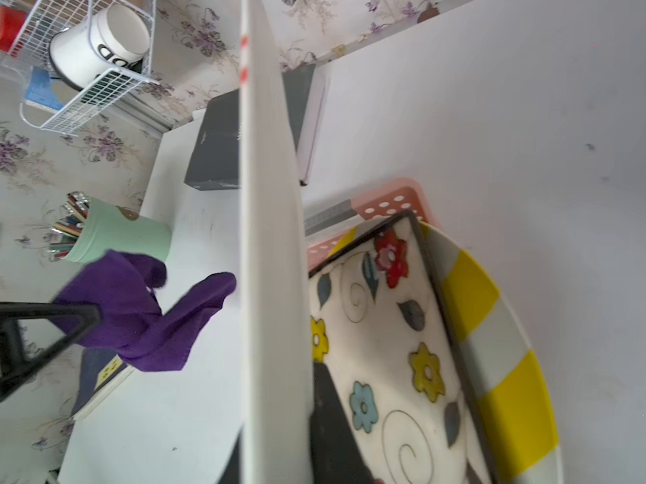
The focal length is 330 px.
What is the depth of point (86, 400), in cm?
63.1
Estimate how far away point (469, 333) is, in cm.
20.9
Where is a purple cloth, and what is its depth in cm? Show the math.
Location: (151, 338)
Edge pixels: (58, 295), (203, 325)
Size in pixels = √((203 - 58)² + (325 - 295)²) = 148 px
Real size ≈ 12.3 cm
Depth = focal length · real size / size in pixels = 330 · 12.3 / 148 = 27.4 cm
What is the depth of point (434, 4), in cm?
47.0
